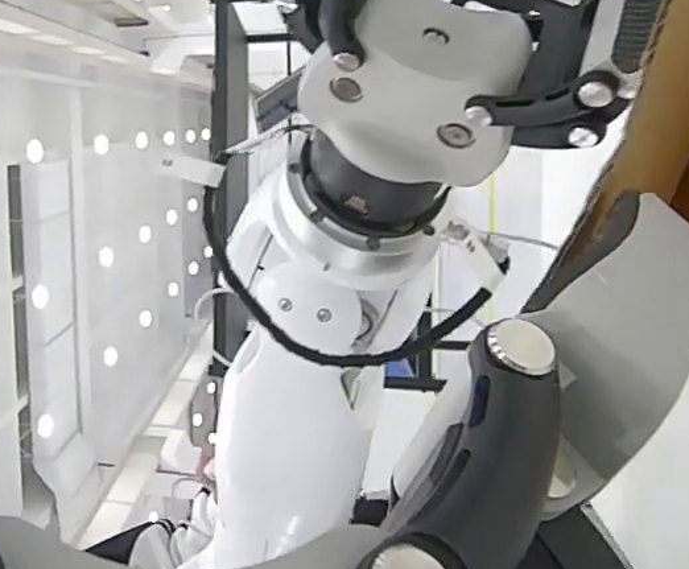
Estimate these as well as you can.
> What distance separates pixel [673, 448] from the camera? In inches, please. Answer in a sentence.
I'd estimate 15 inches.
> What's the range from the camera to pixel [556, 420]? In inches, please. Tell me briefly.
3 inches from the camera.
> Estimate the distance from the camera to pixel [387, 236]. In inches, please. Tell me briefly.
Looks like 11 inches.
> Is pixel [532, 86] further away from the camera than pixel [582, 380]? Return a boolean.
True
